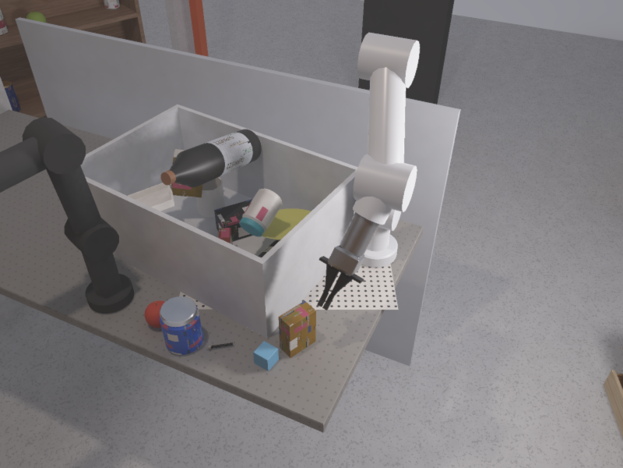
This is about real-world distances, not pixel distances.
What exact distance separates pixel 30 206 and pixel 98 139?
38.0 centimetres

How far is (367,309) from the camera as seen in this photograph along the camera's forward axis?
50.92 inches

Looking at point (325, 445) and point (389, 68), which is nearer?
point (389, 68)

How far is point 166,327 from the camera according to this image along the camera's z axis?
44.74 inches

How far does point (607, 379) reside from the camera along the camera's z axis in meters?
2.043

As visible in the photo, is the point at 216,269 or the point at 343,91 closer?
the point at 216,269

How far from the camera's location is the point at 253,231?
4.287ft

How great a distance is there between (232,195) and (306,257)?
466mm

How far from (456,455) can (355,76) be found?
2.959 m

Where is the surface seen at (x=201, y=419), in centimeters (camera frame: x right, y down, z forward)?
(-38.5, 64.7, 196.5)

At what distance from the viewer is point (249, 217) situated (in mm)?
1290

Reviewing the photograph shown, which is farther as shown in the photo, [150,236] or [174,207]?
[174,207]

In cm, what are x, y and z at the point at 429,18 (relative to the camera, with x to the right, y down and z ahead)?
(70.1, -128.0, 334.1)

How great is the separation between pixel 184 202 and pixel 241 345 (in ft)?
1.806

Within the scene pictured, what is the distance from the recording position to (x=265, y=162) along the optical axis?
1502mm

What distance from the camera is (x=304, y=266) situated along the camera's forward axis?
125.9 cm

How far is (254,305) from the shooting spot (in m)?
1.183

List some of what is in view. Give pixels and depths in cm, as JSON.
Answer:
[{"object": "bottle", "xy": [213, 159], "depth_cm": 131.6}, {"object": "mug", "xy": [211, 198], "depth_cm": 150.8}]
